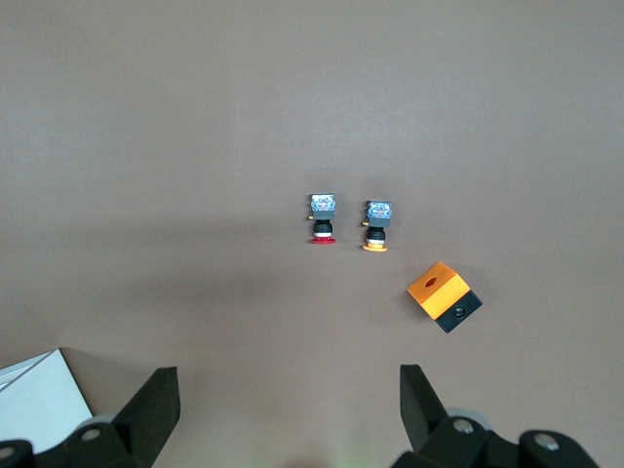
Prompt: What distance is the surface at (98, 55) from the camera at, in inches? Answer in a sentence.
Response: The surface at (98, 55) is at a depth of 21.4 inches.

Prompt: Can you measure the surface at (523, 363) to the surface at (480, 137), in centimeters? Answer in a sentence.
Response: The 3D distance between the surface at (523, 363) and the surface at (480, 137) comes to 40.2 centimeters.

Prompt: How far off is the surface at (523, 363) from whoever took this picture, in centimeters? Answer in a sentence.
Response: The depth of the surface at (523, 363) is 66.2 centimeters.

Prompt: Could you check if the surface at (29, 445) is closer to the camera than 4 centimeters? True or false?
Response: false

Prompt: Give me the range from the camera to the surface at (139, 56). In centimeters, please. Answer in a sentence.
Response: The estimated depth of the surface at (139, 56) from the camera is 54.5 centimeters.

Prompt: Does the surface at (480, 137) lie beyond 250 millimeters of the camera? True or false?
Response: true

